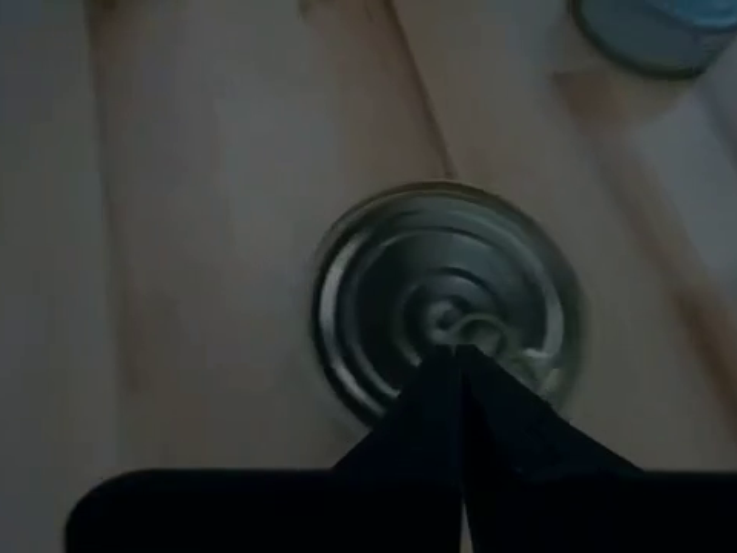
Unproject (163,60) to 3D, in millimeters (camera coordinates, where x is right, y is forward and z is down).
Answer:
(-89, 225, -94)

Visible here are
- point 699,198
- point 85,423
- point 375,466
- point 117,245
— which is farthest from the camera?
point 699,198

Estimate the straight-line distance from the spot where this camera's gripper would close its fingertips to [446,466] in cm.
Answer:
5.0

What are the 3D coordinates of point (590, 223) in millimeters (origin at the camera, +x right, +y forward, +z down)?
(95, 208, -23)

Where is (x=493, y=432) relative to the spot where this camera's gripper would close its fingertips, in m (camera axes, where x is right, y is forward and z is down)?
(-0.001, -0.040, 0.002)

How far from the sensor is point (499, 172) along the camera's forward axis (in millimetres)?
214

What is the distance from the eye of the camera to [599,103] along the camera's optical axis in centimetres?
23.2

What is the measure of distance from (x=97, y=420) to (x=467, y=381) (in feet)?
0.456

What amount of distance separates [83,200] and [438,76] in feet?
0.519

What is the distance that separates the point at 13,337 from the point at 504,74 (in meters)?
0.226

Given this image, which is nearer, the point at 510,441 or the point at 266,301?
the point at 510,441

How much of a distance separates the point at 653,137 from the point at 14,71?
28.1 centimetres

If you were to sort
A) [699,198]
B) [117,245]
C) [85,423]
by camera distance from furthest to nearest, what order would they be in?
1. [699,198]
2. [117,245]
3. [85,423]

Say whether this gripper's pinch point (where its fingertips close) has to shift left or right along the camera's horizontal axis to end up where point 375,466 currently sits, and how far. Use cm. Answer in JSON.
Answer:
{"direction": "left", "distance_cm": 1.7}

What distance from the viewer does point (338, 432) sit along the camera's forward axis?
0.172 meters

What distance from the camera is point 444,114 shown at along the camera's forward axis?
0.734ft

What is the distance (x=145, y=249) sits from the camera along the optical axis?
19.2 centimetres

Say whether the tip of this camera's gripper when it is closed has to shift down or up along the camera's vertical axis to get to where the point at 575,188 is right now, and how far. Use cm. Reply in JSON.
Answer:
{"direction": "up", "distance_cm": 5.8}

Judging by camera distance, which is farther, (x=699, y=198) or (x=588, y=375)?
(x=699, y=198)

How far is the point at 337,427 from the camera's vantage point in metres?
0.172

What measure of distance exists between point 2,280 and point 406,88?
0.575ft

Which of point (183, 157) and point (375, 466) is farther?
point (183, 157)

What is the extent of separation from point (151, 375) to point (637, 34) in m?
0.255

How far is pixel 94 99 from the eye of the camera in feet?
0.707

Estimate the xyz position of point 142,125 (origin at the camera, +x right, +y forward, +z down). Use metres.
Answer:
(-0.092, 0.212, -0.062)

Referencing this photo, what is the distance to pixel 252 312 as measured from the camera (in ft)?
0.609

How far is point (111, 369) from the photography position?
0.176 meters
